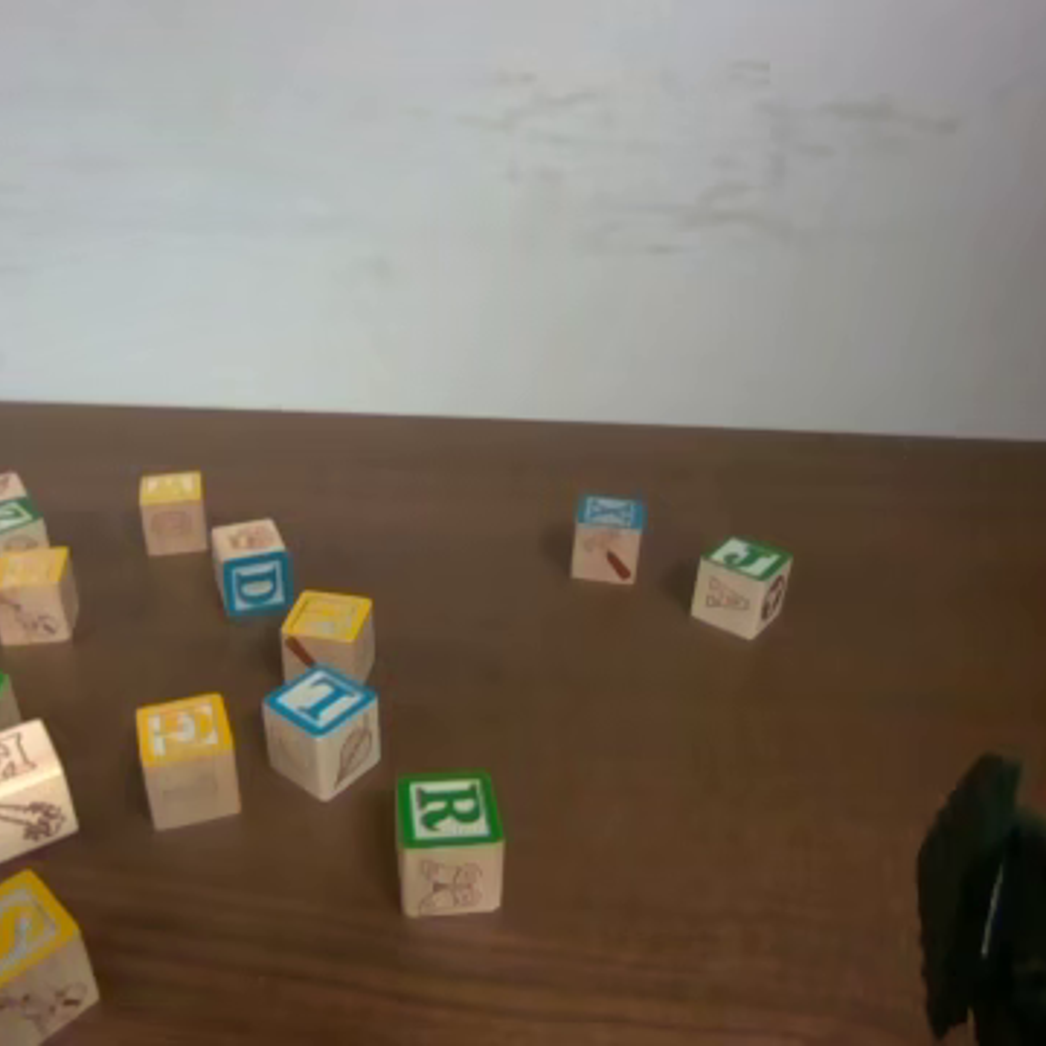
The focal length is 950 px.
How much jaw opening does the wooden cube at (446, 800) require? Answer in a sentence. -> The real width of the wooden cube at (446, 800) is roughly 3.1 cm.
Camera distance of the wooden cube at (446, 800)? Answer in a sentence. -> From the look of it, the wooden cube at (446, 800) is 29.5 cm from the camera.
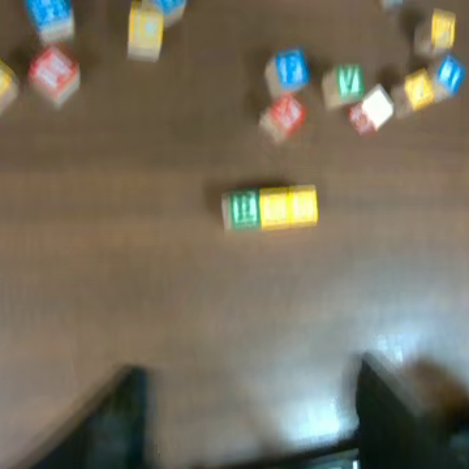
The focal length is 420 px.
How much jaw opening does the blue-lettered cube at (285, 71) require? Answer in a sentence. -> The real width of the blue-lettered cube at (285, 71) is roughly 4.2 cm.
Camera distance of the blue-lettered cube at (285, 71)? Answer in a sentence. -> From the look of it, the blue-lettered cube at (285, 71) is 42.1 cm from the camera.
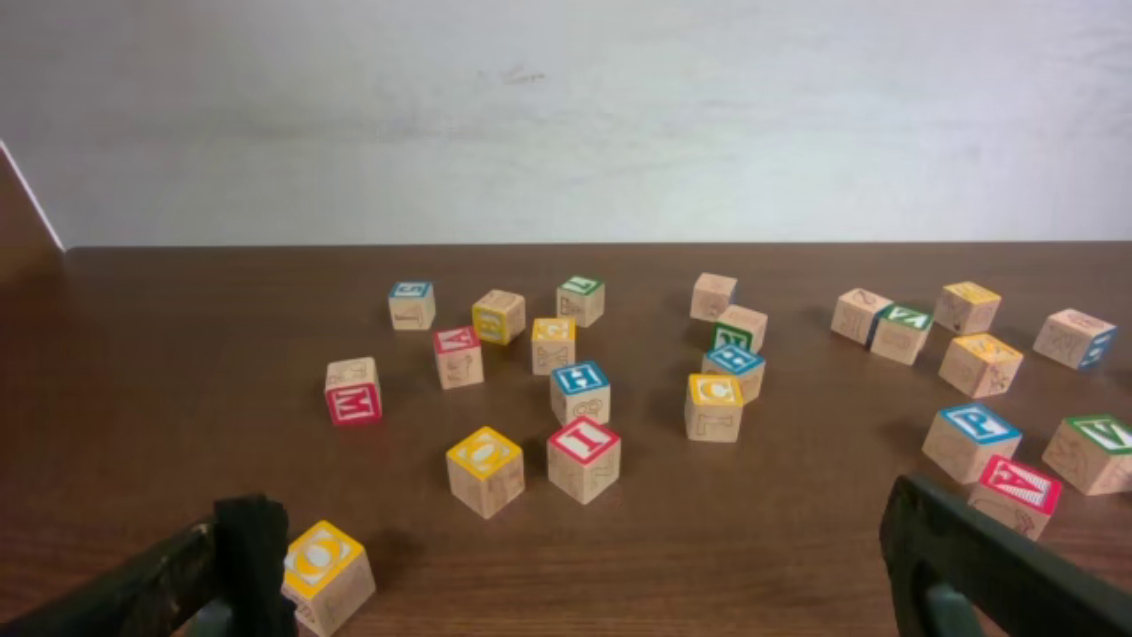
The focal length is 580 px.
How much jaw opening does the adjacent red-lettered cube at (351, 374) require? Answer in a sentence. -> The real width of the adjacent red-lettered cube at (351, 374) is roughly 3.4 cm.
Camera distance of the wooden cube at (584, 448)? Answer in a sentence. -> From the look of it, the wooden cube at (584, 448) is 31.1 cm from the camera.
